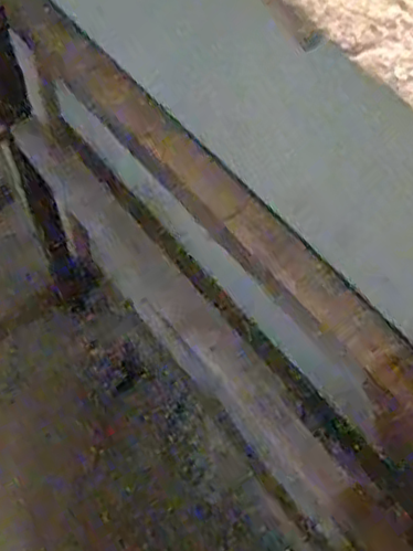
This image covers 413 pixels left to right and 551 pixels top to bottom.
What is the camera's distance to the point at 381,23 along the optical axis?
485 millimetres

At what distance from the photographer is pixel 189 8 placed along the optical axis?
53.4 cm

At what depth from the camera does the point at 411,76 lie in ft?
1.521

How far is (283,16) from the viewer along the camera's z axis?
50.6cm

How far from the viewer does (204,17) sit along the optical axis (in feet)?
1.744

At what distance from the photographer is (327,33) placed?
489 mm

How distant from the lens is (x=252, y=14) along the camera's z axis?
20.34 inches

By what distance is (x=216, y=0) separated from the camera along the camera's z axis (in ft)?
1.734

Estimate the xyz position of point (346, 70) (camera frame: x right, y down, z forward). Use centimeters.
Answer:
(9.4, -13.9, 48.5)

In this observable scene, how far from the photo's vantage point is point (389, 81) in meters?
0.467
